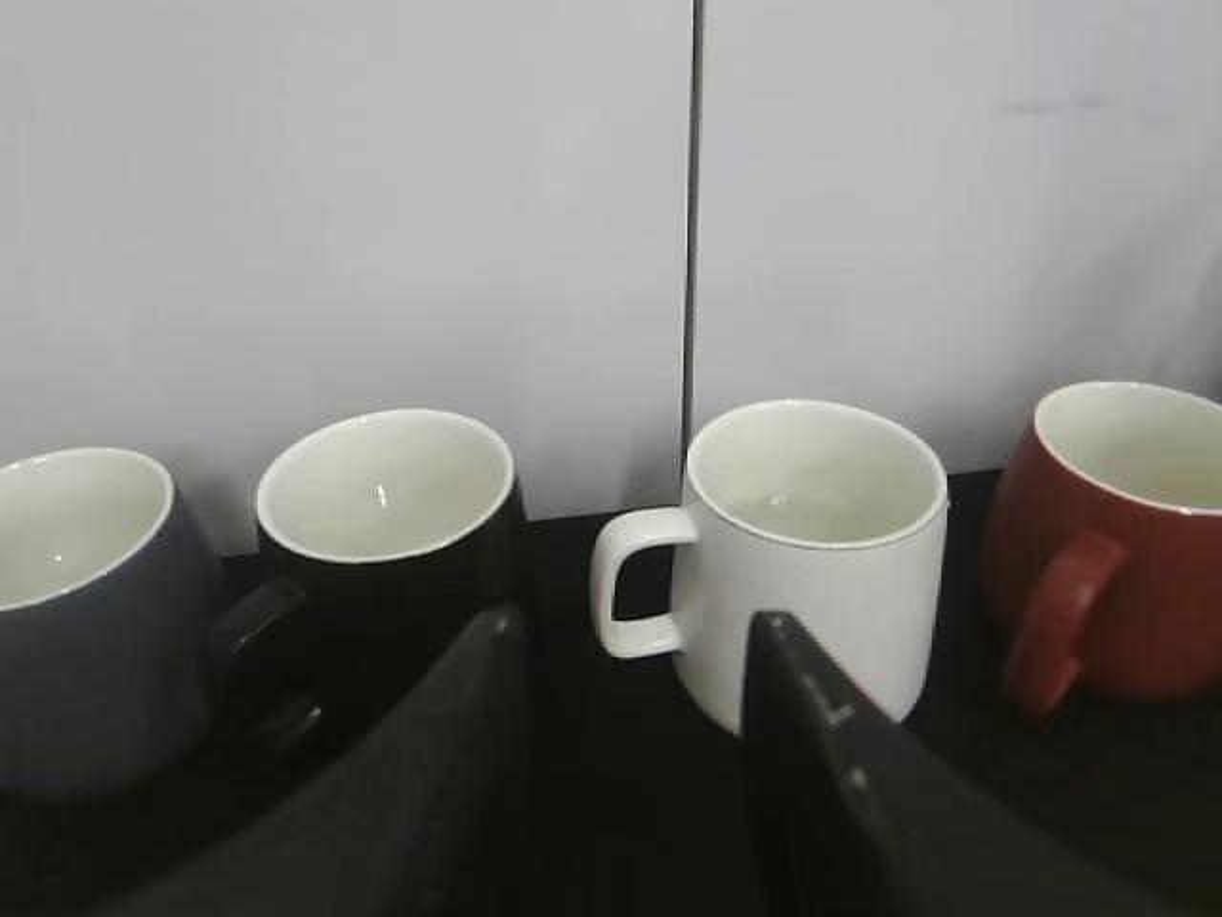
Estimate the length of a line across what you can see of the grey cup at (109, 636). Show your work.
Real size ≈ 10.9 cm
Edge pixels: (109, 449), (109, 791)
Apparent size = 791 - 449 = 342 px
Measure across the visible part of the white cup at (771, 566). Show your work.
Real size ≈ 10.6 cm
Edge pixels: (597, 546), (940, 587)
Apparent size = sqrt((940 - 597)^2 + (587 - 546)^2) = 345 px
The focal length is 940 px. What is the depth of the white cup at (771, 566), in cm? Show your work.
Distance = focal length * real size / apparent size = 940 * 10.6 / 345 = 28.9 cm
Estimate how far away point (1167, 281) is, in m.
0.396
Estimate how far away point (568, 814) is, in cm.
27.8
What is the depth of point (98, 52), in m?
0.284
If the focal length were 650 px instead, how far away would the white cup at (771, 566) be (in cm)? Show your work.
Distance = focal length * real size / apparent size = 650 * 10.6 / 345 = 20.0 cm
